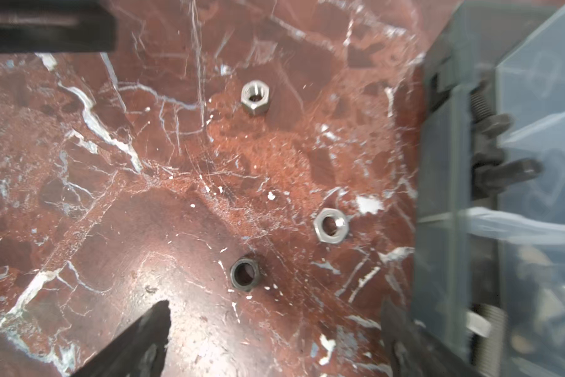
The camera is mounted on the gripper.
> If this photo were rotated a quarter turn clockwise, would the black nut seen at (244, 275) end up above or below the silver screw seen at (487, 319)?
above
> If the black nut seen at (244, 275) were moved slightly leftward in the frame, would it get farther from the silver screw seen at (487, 319) in the image?
yes
